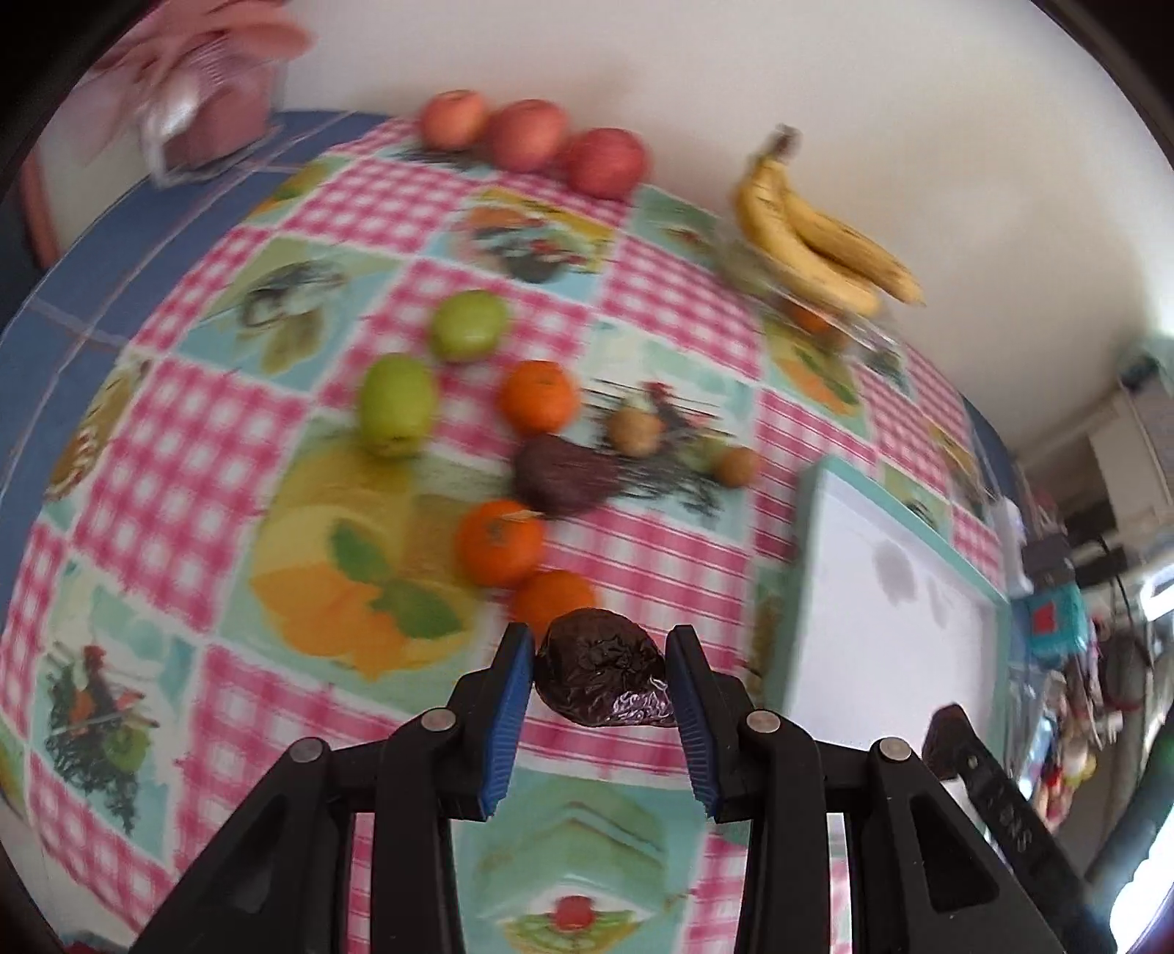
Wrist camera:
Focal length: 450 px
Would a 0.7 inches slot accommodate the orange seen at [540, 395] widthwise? No.
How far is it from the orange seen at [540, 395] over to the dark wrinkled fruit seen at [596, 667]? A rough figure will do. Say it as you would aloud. Five inches.
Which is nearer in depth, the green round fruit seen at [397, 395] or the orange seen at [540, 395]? The green round fruit.
